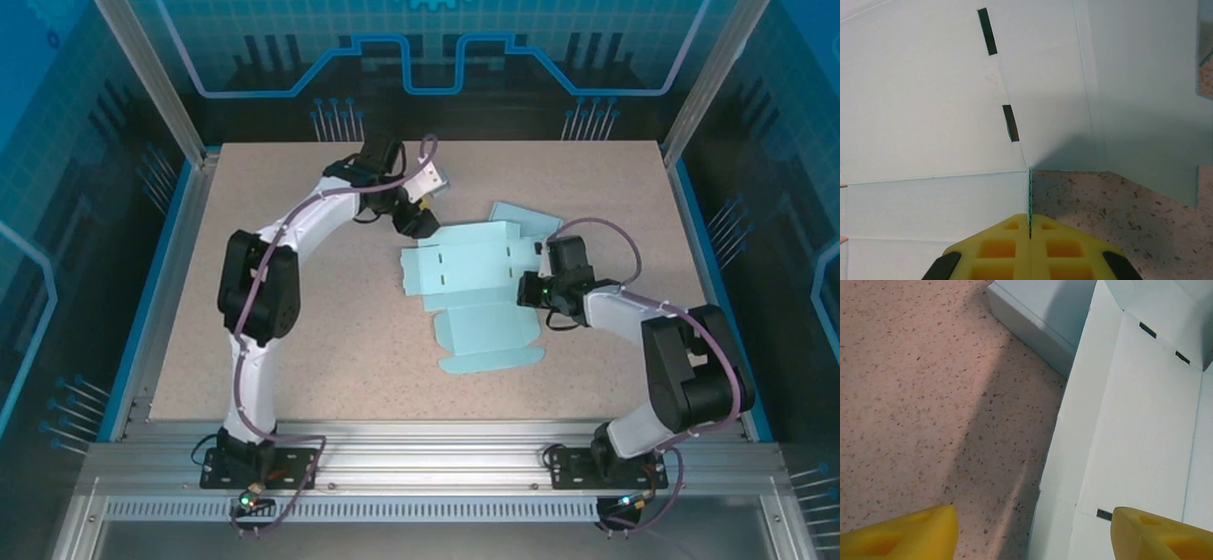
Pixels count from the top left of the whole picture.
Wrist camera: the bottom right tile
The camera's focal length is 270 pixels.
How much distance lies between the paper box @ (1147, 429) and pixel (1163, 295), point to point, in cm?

11.0

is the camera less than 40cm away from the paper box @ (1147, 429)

yep

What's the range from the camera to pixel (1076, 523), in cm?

15.8

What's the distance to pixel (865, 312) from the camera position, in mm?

255

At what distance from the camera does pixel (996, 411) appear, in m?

0.227

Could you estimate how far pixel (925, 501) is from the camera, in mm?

206

